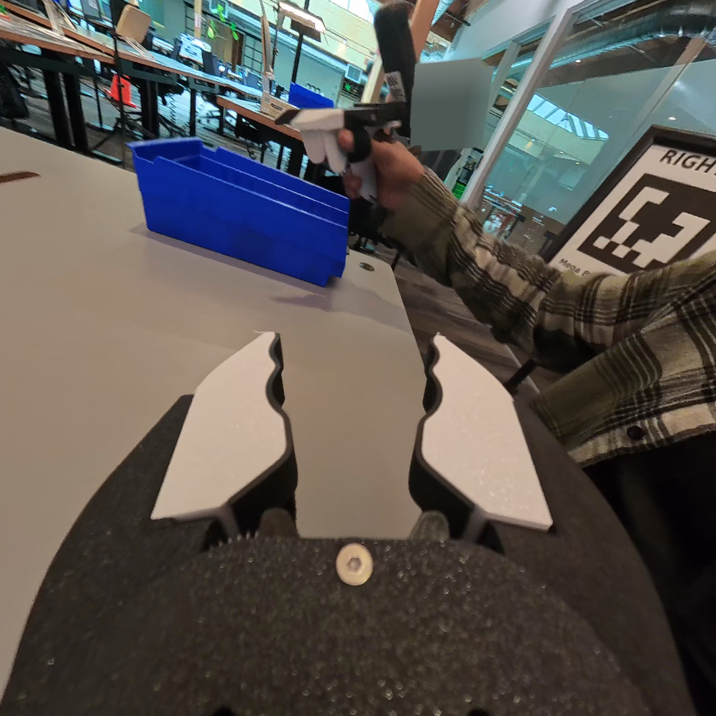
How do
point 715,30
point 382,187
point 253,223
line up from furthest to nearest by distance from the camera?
point 715,30 → point 253,223 → point 382,187

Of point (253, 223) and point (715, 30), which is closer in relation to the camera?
point (253, 223)

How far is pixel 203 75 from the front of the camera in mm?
3330

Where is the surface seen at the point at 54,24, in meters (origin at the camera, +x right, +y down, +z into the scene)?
(-1.926, -2.120, 1.907)

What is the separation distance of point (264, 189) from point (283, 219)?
0.707ft

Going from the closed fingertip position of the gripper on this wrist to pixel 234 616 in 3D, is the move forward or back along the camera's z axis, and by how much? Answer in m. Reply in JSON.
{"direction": "back", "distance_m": 0.100}

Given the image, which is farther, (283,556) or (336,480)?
(336,480)

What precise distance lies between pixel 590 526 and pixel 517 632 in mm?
29

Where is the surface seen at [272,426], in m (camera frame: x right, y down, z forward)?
(-0.023, 0.018, 0.079)

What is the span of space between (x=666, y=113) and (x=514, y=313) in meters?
3.699

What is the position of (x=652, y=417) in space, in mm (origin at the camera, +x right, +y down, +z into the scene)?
(239, 48, 244)

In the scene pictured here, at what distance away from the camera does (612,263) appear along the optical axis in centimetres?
55.7

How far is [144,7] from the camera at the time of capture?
460.9 cm

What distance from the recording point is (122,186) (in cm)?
51.1

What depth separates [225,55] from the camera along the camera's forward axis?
4.951m

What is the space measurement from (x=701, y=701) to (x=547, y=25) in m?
5.121

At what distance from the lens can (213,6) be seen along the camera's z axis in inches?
191.29

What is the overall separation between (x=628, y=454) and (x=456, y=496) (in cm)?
28.4

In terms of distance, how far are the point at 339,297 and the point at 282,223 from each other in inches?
5.28

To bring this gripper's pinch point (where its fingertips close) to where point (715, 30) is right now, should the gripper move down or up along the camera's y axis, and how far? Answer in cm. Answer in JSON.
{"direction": "up", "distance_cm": 269.1}

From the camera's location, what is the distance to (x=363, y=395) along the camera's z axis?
32.2 centimetres

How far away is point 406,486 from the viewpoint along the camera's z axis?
0.254 m

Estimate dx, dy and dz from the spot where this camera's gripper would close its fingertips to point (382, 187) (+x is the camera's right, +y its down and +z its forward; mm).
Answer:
(33, -208, 240)

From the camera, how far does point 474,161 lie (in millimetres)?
4371

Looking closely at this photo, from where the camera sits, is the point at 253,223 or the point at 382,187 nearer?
the point at 382,187

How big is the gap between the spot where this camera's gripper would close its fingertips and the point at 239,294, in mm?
297

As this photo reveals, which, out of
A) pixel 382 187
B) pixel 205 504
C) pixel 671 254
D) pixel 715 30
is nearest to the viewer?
pixel 205 504
